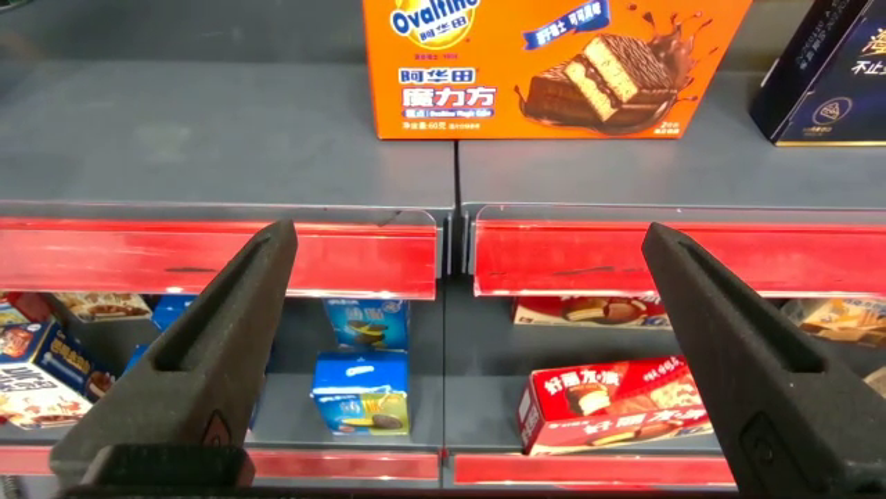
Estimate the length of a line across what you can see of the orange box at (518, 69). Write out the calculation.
Real span ≈ 18.0 cm
Edges: (368, 69), (716, 69)
Span in the image = 716 - 368 = 348 px
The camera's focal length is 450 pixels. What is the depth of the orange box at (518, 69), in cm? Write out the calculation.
Distance = focal length * real span / span in the image = 450 * 18.0 / 348 = 23.3 cm
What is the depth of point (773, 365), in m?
0.078
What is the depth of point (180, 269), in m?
0.239
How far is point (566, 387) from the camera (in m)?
0.494
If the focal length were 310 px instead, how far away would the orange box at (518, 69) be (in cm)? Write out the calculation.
Distance = focal length * real span / span in the image = 310 * 18.0 / 348 = 16.0 cm
